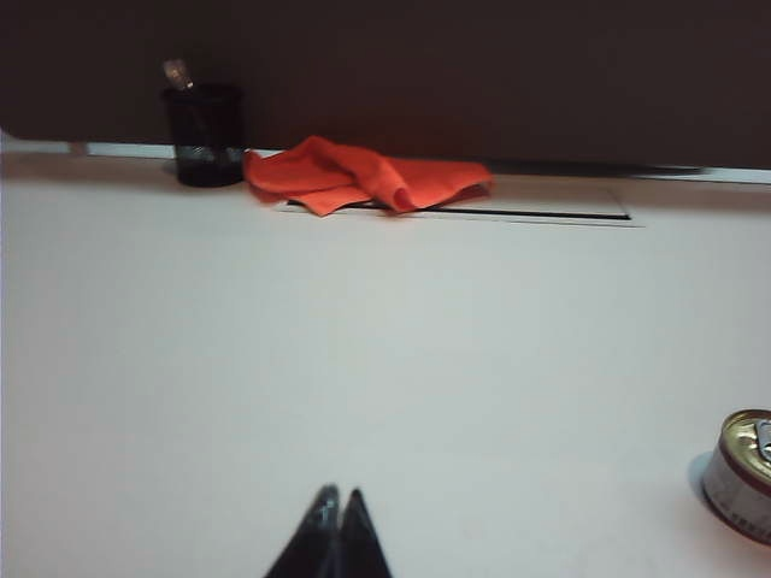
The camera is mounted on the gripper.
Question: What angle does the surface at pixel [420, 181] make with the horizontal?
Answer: 4°.

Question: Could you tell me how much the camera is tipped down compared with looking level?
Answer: 31°.

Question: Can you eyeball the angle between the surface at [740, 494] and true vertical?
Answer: 1°.

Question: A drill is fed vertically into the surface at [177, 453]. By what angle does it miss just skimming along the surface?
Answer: 90°.

